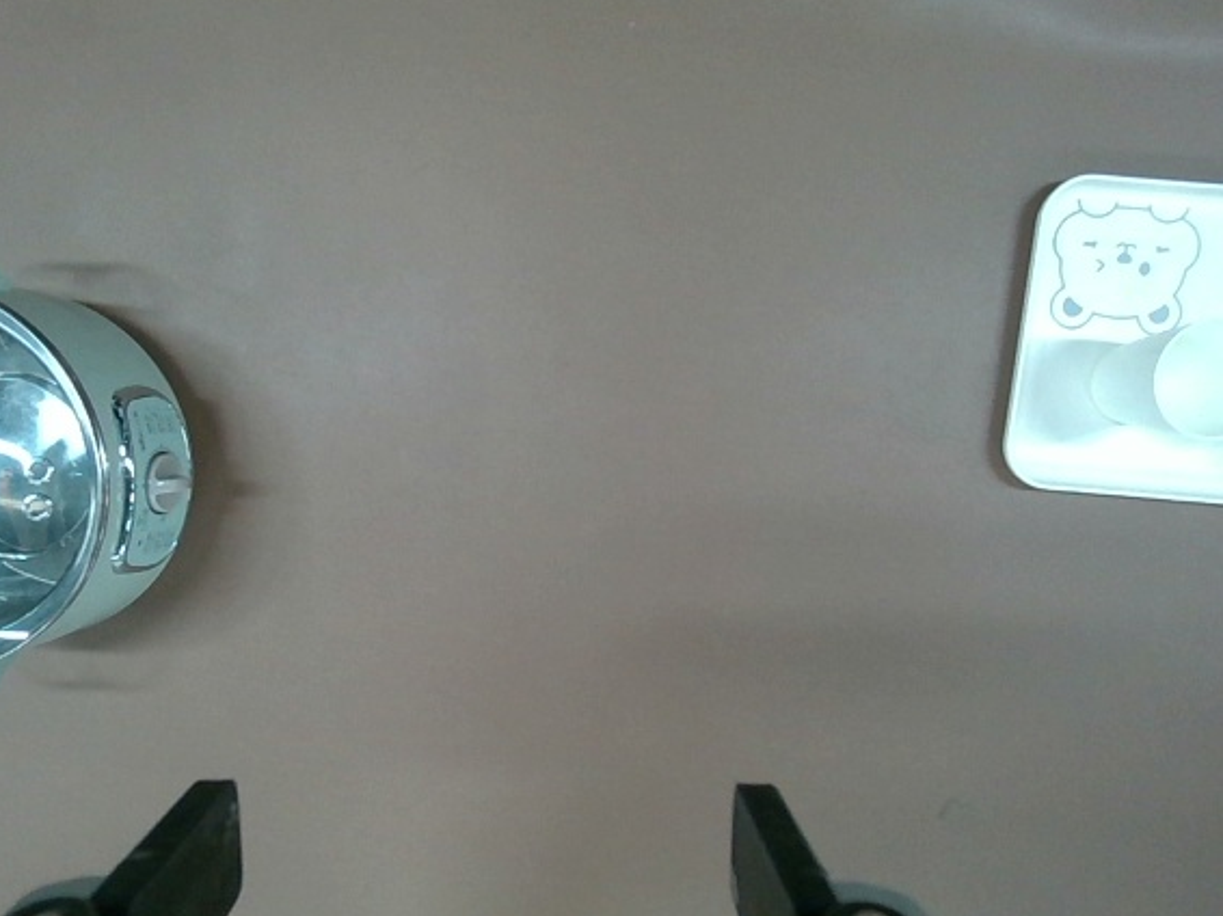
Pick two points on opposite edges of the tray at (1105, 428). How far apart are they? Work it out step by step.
Physical size ≈ 22.3 cm
Edges: (1110, 495), (1134, 178)
Size in the image = √((1134 − 1110)² + (495 − 178)²) = 318 px
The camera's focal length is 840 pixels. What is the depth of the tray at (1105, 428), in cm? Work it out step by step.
Distance = focal length × physical size ÷ size in the image = 840 × 22.3 ÷ 318 = 58.9 cm
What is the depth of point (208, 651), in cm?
65.0
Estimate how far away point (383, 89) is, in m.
0.594
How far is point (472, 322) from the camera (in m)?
0.612
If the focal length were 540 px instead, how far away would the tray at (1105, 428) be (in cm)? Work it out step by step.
Distance = focal length × physical size ÷ size in the image = 540 × 22.3 ÷ 318 = 37.9 cm
